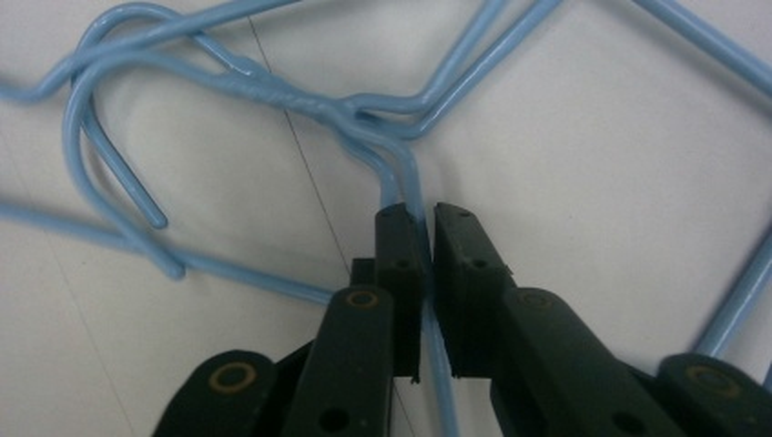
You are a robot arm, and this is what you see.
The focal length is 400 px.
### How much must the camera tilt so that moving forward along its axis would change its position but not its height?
approximately 80°

